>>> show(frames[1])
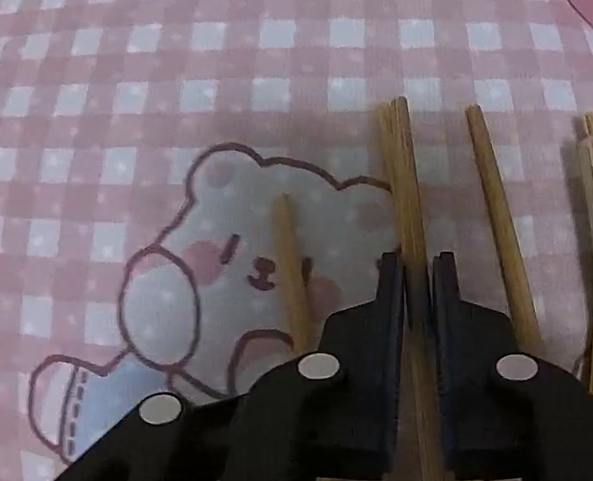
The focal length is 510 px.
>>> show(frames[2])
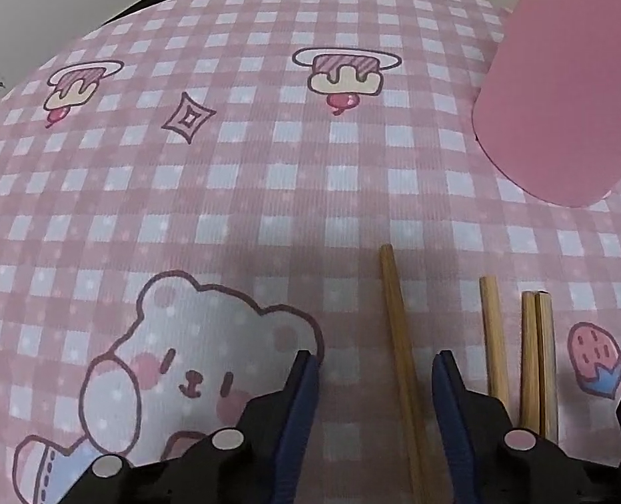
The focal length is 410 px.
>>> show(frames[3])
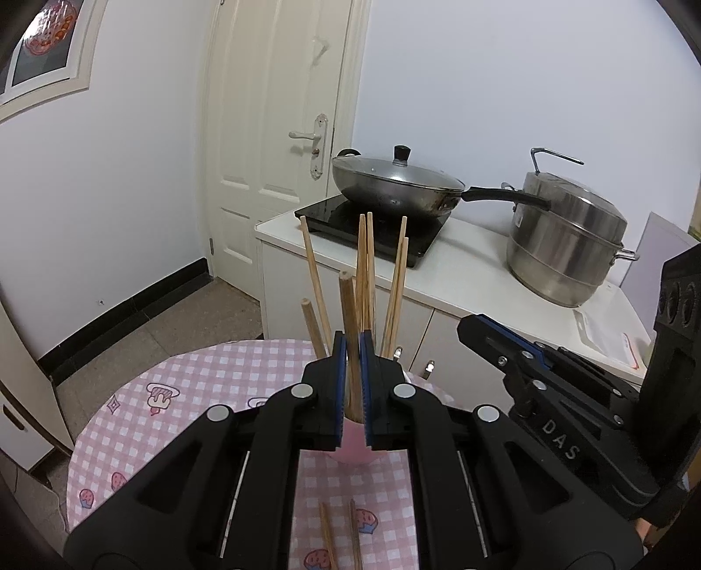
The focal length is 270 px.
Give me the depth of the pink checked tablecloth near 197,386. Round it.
approximately 29 centimeters
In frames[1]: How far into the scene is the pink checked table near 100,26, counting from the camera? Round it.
approximately 17 centimeters
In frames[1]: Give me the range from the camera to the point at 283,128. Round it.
approximately 15 centimeters
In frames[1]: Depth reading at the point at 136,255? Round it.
approximately 14 centimeters
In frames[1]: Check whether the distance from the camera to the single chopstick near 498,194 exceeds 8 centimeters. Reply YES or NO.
YES
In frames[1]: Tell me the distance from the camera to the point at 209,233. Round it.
approximately 15 centimeters
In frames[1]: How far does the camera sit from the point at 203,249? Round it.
approximately 14 centimeters
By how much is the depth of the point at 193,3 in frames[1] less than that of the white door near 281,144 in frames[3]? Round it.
83 centimeters
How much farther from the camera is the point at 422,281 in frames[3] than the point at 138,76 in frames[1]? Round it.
30 centimeters
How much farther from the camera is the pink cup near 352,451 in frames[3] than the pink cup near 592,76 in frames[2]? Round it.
12 centimeters
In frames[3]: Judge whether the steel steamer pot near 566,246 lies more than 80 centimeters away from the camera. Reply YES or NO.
NO
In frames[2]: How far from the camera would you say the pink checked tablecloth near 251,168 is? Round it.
approximately 16 centimeters
